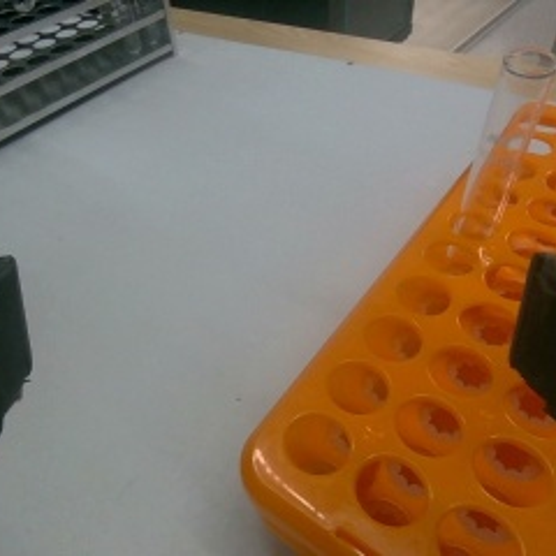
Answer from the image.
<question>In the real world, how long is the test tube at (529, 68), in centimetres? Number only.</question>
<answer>7.1</answer>
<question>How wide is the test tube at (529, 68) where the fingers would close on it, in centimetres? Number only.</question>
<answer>1.4</answer>
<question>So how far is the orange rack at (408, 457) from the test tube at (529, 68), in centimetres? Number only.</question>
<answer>11.6</answer>
